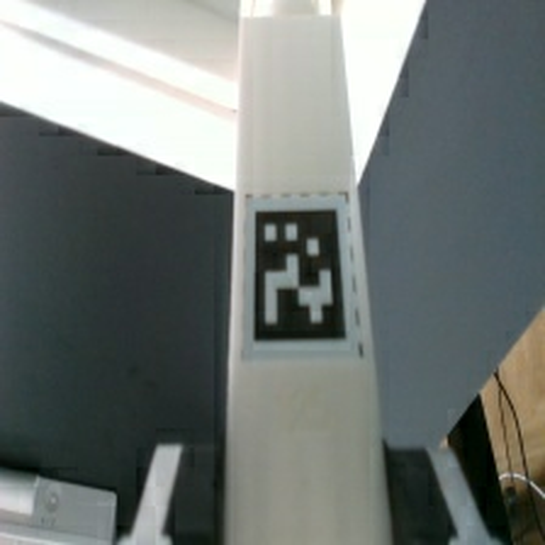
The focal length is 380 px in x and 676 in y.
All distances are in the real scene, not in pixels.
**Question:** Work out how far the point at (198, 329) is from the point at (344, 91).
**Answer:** 19.7 cm.

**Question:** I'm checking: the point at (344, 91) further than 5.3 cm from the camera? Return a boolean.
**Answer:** True

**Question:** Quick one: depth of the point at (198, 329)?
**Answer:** 27.4 cm.

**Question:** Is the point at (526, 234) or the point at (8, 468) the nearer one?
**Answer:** The point at (526, 234).

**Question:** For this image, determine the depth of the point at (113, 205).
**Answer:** 22.2 cm.

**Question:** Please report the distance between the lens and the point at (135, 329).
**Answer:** 27.4 cm.

